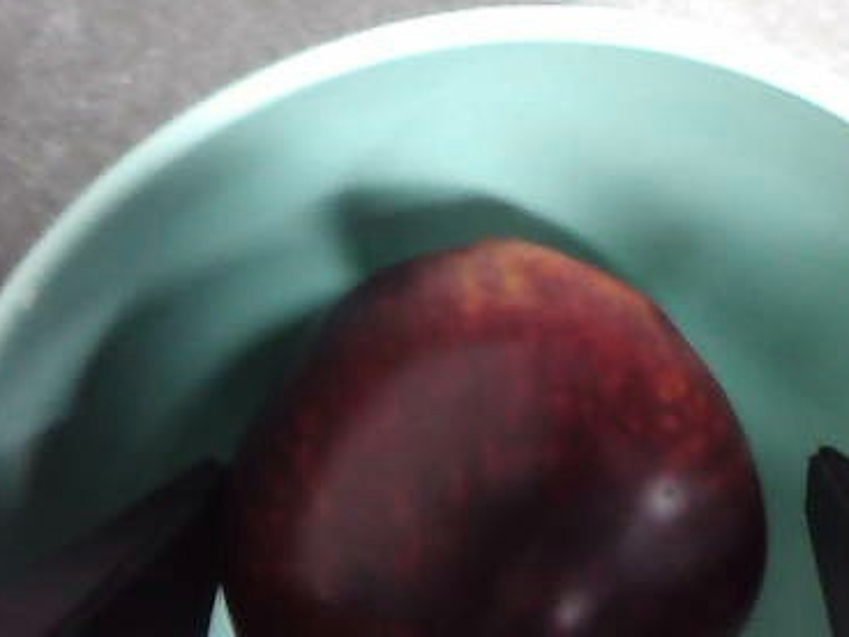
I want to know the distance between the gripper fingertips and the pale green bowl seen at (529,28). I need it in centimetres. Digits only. 5.4
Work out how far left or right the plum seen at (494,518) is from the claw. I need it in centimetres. 0.4 to the left
